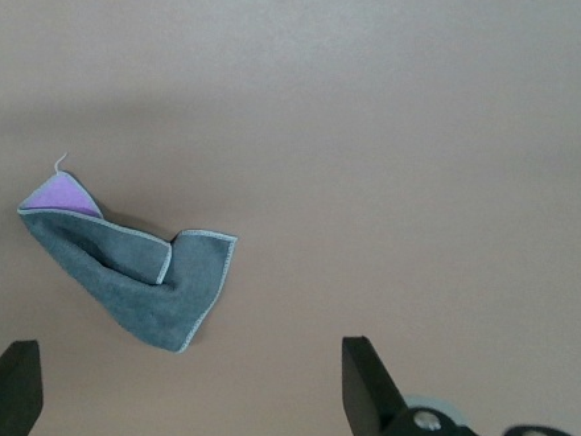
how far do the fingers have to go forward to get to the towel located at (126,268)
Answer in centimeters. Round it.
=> 37cm
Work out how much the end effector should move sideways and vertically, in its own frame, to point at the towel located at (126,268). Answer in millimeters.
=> left 93mm, then down 100mm
